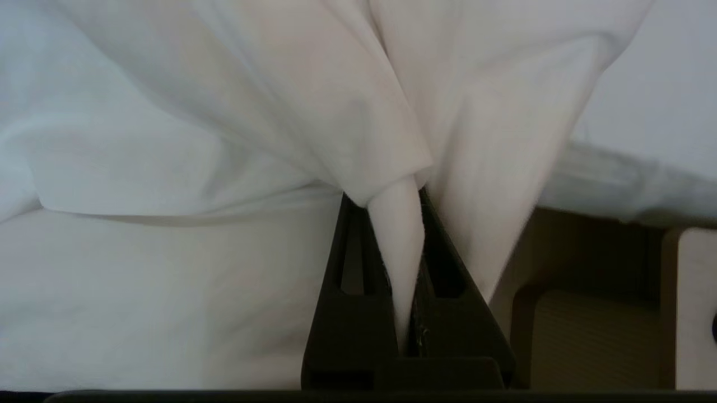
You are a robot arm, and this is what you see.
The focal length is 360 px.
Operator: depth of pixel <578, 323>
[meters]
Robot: 0.710 m
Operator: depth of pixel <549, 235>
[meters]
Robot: 0.920 m
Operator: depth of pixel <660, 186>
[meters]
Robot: 0.362 m
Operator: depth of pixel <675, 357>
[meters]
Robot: 0.365 m
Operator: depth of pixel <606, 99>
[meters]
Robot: 0.263 m
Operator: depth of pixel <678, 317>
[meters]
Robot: 0.371 m
